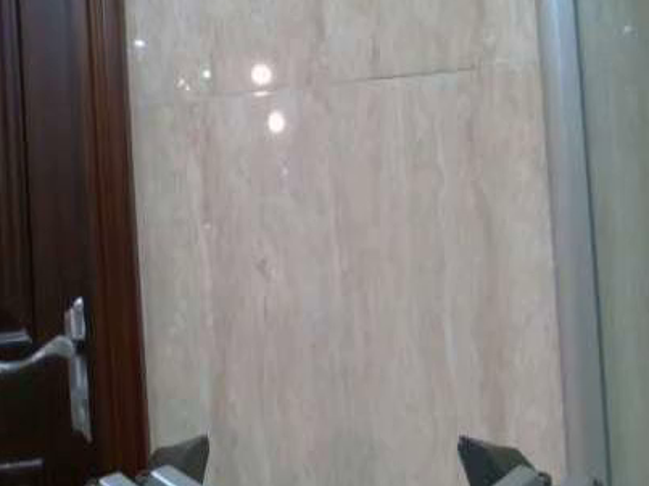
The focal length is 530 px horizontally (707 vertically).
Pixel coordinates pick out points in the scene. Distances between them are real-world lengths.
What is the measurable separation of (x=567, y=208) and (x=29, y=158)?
2.373 feet

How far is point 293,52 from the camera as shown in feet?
2.16

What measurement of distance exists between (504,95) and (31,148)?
65.0 cm

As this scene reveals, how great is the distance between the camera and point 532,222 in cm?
65.7

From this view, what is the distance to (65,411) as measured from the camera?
2.369ft

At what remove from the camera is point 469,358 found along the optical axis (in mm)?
645

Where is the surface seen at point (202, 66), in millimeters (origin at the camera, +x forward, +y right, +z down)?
(654, -152, -164)

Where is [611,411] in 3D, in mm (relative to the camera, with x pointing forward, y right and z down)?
(621, 340, 150)

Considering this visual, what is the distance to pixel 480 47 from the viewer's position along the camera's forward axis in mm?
666

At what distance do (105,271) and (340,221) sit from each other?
0.29 meters

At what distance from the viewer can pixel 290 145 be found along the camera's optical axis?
2.138 ft

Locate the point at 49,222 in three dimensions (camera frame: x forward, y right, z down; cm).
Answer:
(73.6, -39.3, -2.2)

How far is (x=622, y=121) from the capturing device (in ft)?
2.11

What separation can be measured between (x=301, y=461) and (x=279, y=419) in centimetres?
4.7

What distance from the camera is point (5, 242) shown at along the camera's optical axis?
733mm

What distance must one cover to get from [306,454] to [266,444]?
50 millimetres

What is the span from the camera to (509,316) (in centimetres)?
64.9

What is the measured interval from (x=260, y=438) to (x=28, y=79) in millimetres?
510
